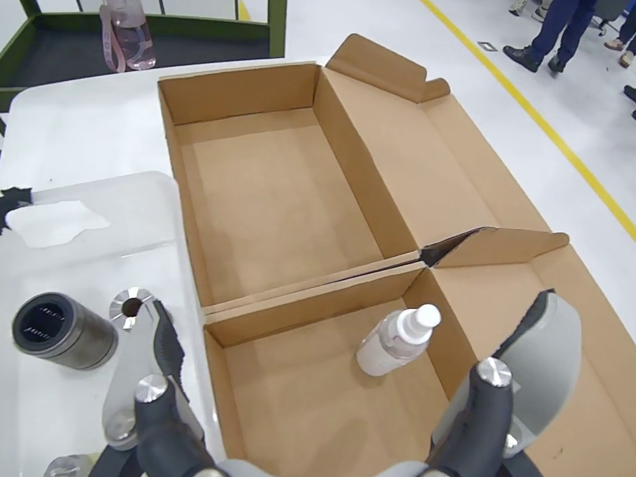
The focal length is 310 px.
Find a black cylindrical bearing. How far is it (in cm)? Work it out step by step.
Pixel: (63, 333)
Endpoints: (55, 363), (76, 301)
Span in the image = sqrt((76 - 55)^2 + (363 - 301)^2) = 65 px
Physical span ≈ 5.3 cm
Distance from the camera = focal length * physical span / span in the image = 310 * 5.3 / 65 = 25.3 cm
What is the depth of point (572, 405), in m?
0.30
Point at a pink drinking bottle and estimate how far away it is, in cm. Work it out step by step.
Pixel: (122, 23)
Endpoints: (101, 20), (144, 12)
Span in the image = sqrt((144 - 101)^2 + (20 - 12)^2) = 44 px
Physical span ≈ 9.7 cm
Distance from the camera = focal length * physical span / span in the image = 310 * 9.7 / 44 = 68.3 cm
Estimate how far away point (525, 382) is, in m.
0.08
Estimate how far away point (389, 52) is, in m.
0.44
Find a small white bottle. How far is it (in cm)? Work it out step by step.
Pixel: (396, 342)
Endpoints: (381, 319), (417, 358)
Span in the image = sqrt((417 - 381)^2 + (358 - 319)^2) = 53 px
Physical span ≈ 4.0 cm
Distance from the camera = focal length * physical span / span in the image = 310 * 4.0 / 53 = 23.4 cm
